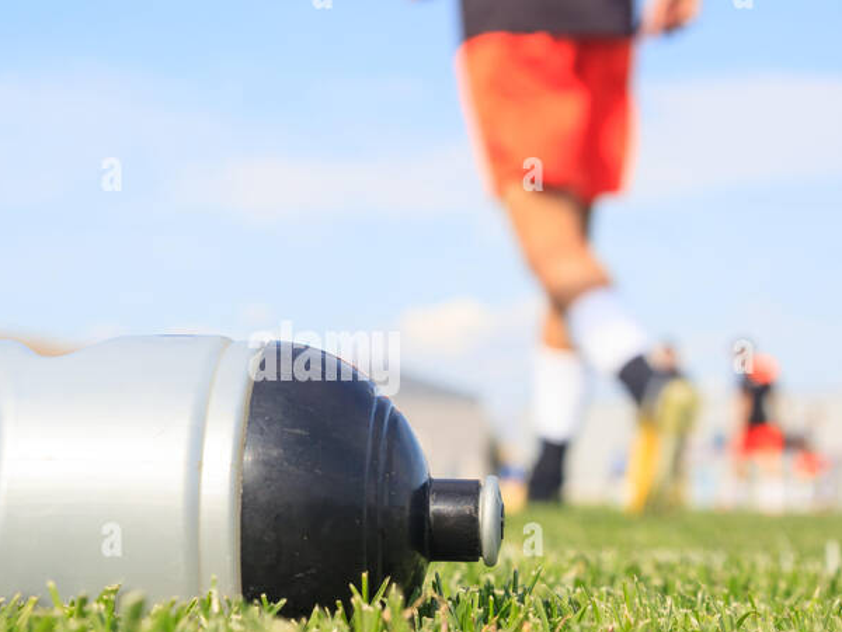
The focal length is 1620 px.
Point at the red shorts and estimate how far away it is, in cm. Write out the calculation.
Location: (549, 110)
Edge pixels: (458, 49), (627, 162)
Size in pixels = sqrt((627 - 458)**2 + (162 - 49)**2) = 203 px
Actual size ~ 46.0 cm
Distance = focal length * actual size / size in pixels = 1620 * 46.0 / 203 = 367.1 cm
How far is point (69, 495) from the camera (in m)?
1.824
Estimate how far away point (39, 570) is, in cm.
184.7
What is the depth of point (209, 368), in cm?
184.5
